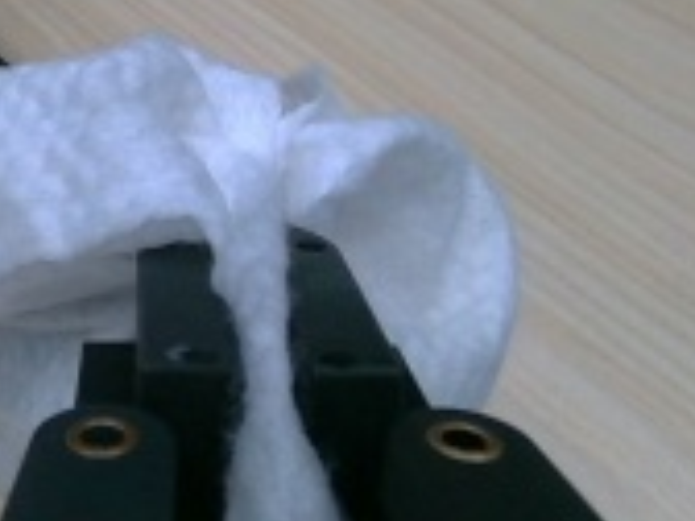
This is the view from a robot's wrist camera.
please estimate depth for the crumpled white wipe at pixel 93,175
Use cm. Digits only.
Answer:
9.7
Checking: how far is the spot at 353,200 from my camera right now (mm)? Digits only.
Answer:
108
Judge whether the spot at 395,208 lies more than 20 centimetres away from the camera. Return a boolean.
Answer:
False
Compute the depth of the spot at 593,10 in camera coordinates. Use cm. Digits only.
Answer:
27.9
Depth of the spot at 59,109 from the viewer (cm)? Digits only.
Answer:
10.1
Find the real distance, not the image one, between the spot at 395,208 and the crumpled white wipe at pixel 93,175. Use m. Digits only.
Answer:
0.036
